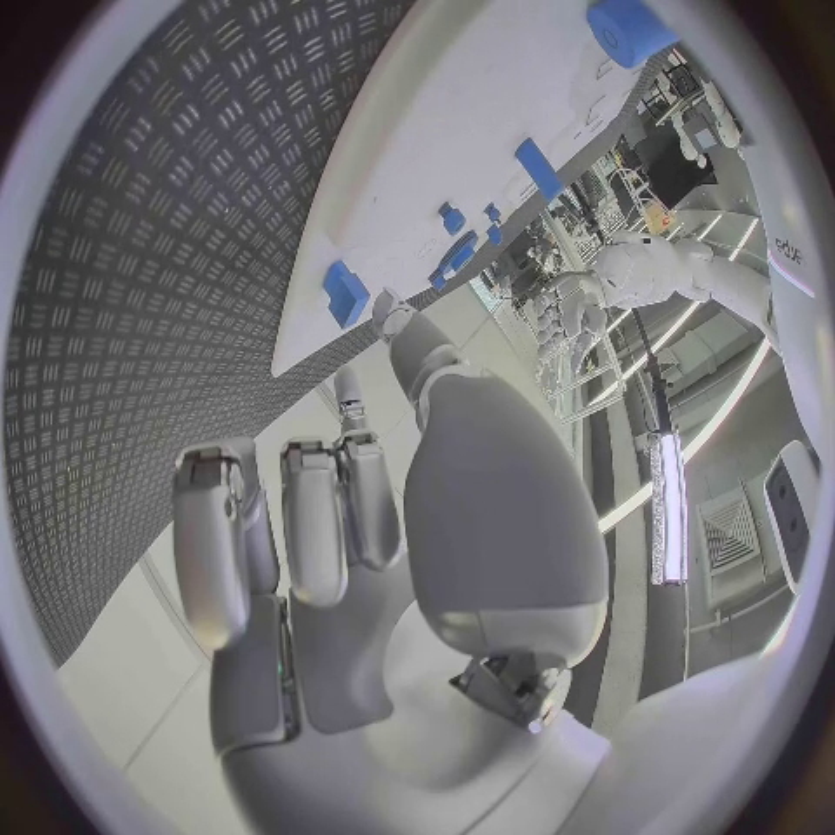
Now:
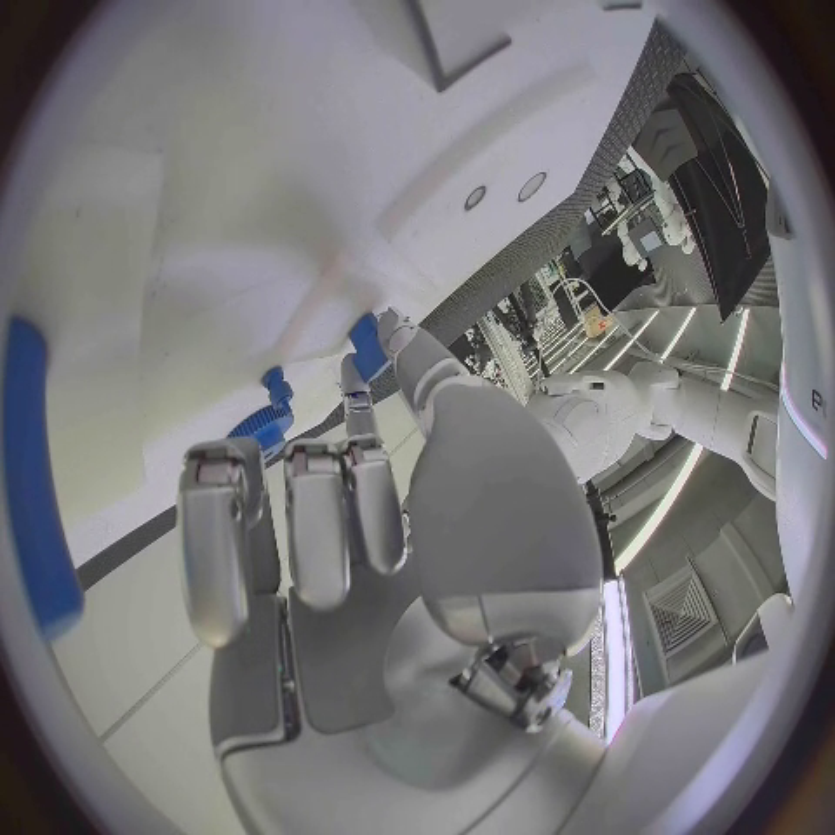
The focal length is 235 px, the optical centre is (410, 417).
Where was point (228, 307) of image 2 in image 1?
[509, 165]
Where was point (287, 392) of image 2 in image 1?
[496, 214]
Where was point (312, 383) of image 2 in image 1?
[483, 224]
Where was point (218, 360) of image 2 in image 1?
[490, 187]
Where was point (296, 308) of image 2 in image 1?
[514, 173]
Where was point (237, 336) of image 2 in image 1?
[500, 178]
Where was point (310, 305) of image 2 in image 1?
[517, 173]
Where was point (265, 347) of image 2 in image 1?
[498, 188]
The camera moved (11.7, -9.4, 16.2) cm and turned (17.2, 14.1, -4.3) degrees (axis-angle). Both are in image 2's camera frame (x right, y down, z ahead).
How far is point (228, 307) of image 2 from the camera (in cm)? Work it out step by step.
Same point in image 1: (509, 165)
Lens distortion: too large to triangulate
Depth ≈ 6.2 cm
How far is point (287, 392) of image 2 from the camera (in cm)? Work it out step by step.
Same point in image 1: (496, 214)
Lens distortion: too large to triangulate
Depth ≈ 12.4 cm
